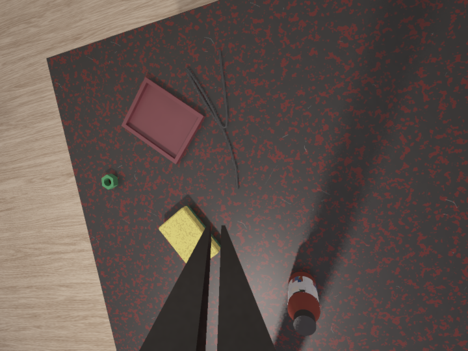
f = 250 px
is the gripper right of the nut at 106,182
a. Yes b. No
=> a
Depth of the tray at 162,121 from the viewer?
a. 453 mm b. 265 mm
=> a
What's the sideways correction so the jaws line up with the bottle at 303,303?
a. 116 mm to the left b. 116 mm to the right
=> b
